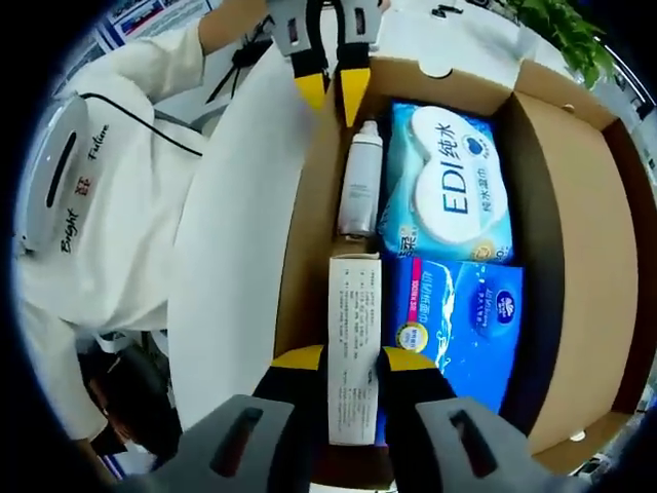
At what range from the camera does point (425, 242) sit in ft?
0.42

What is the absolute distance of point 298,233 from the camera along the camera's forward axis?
101mm

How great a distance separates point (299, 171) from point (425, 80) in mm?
150

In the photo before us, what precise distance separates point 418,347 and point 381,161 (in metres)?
0.14

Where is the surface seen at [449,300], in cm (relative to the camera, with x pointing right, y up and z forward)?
(6.1, -2.9, 11.3)

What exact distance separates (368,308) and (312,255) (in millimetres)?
46

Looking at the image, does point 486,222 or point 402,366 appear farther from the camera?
point 486,222

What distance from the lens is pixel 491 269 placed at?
11.4cm

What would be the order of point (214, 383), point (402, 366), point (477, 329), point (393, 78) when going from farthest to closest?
point (214, 383), point (393, 78), point (477, 329), point (402, 366)

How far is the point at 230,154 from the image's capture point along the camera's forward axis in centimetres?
22.0

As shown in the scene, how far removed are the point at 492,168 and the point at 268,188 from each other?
0.667 feet

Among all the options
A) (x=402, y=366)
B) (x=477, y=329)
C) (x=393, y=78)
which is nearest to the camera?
(x=402, y=366)

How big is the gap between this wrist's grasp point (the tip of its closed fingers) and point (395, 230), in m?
0.07

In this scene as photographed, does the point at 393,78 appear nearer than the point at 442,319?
No

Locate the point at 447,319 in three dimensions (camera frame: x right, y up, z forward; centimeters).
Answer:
(5.9, -4.0, 11.1)

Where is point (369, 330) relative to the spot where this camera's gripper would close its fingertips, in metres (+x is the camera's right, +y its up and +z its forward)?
(0.001, 0.017, -0.027)

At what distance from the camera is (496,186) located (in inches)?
4.81

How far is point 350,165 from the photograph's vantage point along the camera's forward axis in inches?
6.47

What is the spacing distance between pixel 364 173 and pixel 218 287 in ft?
0.57

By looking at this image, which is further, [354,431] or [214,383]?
[214,383]

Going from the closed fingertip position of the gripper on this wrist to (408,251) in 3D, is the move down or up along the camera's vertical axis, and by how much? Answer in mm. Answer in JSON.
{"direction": "up", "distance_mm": 55}

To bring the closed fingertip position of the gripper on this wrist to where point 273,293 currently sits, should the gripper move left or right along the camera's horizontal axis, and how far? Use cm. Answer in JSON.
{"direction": "left", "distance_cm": 7.5}

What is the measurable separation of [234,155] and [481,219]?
0.26m

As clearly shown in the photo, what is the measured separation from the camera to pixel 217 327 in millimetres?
180

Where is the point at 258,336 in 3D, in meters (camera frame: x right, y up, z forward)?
(-0.079, -0.078, 0.176)

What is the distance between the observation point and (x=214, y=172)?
0.712 ft

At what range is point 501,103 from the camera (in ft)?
0.40
